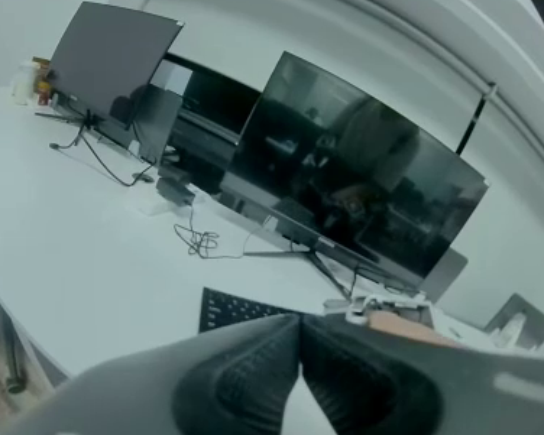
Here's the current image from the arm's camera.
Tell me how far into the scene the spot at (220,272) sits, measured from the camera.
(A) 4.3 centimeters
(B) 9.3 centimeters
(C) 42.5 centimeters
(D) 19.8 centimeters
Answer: C
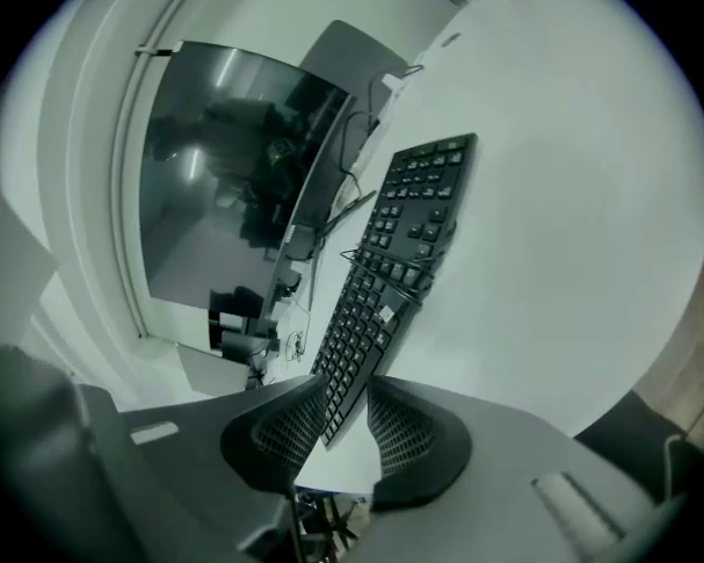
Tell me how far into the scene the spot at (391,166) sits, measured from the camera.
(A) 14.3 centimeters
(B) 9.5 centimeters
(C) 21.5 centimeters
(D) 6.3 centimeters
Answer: C
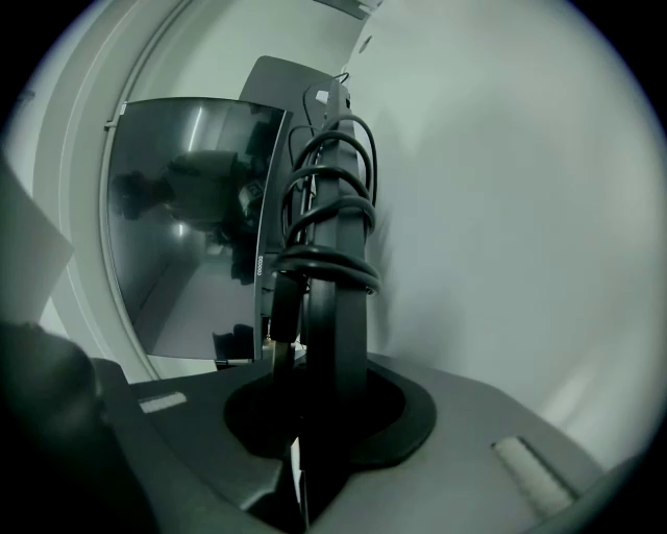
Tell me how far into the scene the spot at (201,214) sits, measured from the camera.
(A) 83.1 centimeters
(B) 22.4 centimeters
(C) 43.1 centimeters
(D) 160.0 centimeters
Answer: B
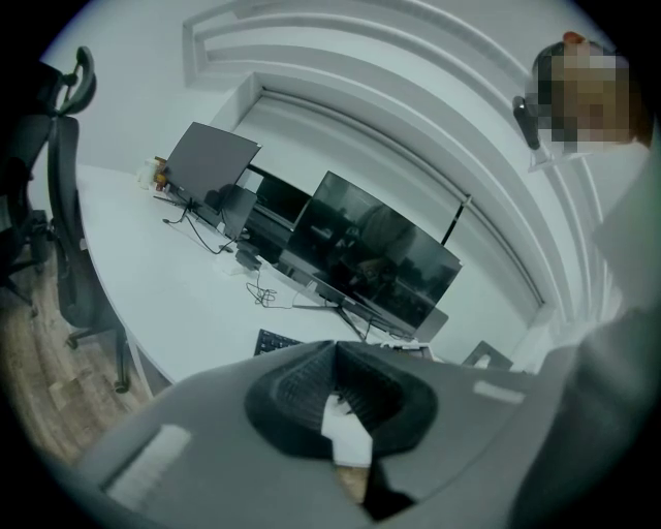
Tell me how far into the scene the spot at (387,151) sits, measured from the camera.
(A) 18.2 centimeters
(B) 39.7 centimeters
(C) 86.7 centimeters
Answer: C
